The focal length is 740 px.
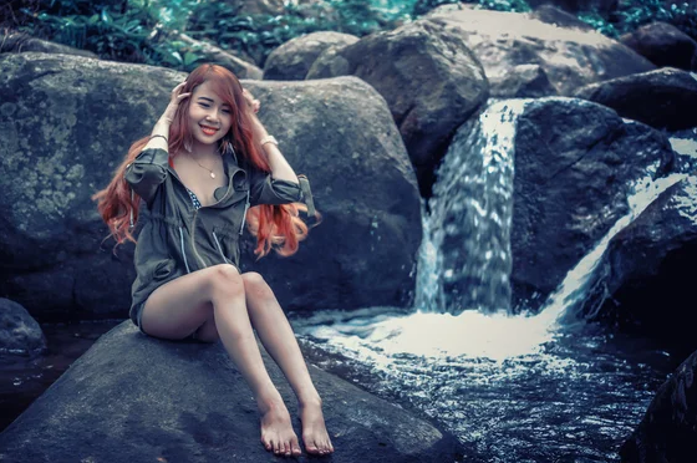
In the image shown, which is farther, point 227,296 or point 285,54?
point 285,54

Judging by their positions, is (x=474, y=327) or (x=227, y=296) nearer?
(x=227, y=296)

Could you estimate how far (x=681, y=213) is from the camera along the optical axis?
16.6 feet

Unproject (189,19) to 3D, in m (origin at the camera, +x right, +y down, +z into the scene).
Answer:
(-2.05, -2.74, 9.53)

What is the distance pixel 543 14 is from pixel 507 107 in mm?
4062

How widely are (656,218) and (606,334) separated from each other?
0.88m

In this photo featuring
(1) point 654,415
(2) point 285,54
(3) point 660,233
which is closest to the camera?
(1) point 654,415

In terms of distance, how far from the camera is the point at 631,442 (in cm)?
308

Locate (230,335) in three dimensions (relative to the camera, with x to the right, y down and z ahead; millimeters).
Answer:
(-485, 428, 3036)

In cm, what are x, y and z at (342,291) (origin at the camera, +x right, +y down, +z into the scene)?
(-4, 48, 584)

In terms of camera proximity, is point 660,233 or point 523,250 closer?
point 660,233

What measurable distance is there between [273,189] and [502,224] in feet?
10.2

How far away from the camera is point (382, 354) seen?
4777 millimetres

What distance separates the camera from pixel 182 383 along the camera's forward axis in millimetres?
3098

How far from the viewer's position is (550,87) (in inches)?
303

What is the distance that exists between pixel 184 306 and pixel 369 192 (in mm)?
2900

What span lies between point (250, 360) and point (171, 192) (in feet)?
2.96

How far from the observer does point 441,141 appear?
22.4 feet

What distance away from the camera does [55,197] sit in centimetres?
521

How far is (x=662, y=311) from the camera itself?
17.1ft

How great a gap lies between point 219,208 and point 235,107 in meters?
0.49

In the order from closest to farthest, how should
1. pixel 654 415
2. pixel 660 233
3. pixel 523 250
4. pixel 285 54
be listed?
pixel 654 415
pixel 660 233
pixel 523 250
pixel 285 54

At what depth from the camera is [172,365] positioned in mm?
3189
